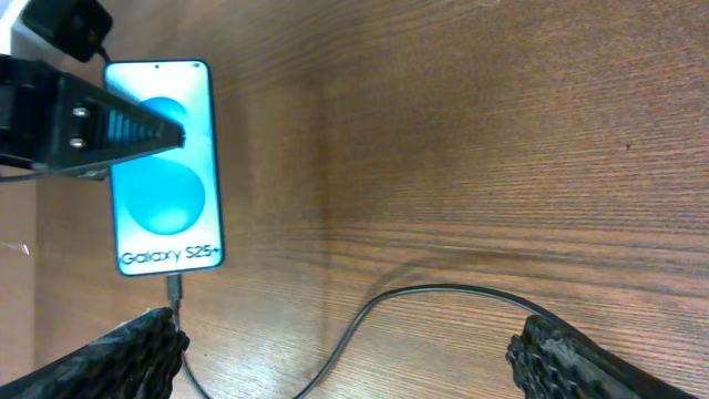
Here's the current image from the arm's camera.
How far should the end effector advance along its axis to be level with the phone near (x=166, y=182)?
Estimated 17.1 cm.

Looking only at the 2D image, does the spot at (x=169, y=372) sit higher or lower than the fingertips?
In the 2D image, the spot at (x=169, y=372) appears lower than the fingertips.

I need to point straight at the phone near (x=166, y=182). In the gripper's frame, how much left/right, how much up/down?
Go 13.7 cm left and 2.7 cm down.

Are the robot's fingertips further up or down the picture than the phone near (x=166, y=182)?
The robot's fingertips are further down in the picture.

